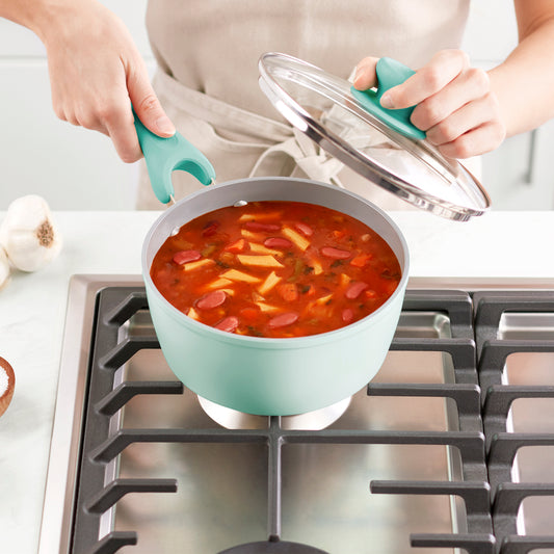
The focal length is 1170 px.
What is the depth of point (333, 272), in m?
0.798
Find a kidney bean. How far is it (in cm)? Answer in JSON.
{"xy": [262, 227], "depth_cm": 82.3}
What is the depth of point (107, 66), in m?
0.855
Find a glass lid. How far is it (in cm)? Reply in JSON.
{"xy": [369, 137], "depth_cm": 77.8}
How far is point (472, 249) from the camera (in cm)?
92.8
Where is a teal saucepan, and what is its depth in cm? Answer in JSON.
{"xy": [265, 357], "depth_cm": 70.5}
